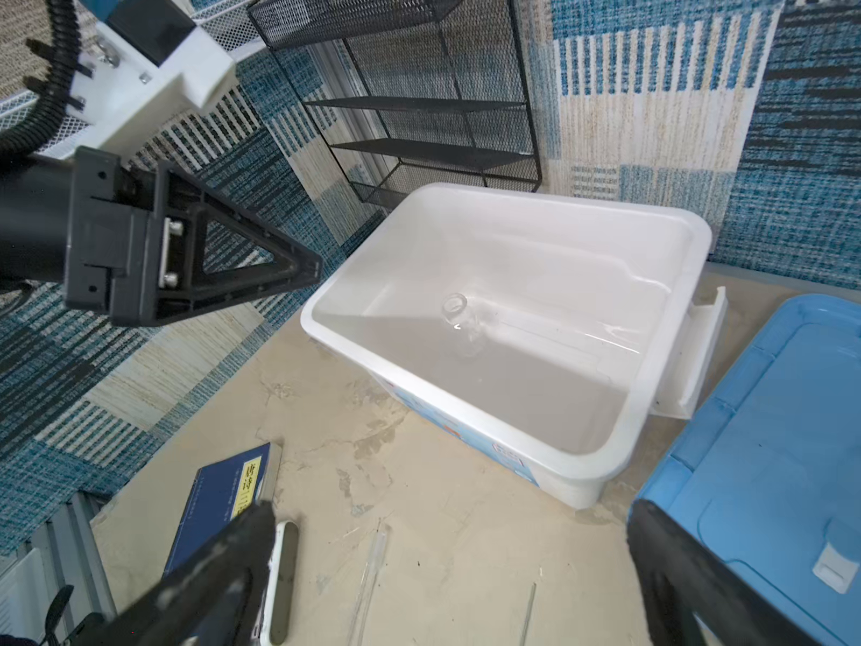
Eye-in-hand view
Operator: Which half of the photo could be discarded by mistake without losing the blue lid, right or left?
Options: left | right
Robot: left
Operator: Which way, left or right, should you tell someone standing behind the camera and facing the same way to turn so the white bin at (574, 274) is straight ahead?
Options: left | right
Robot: right
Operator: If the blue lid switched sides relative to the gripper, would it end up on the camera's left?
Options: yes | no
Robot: yes
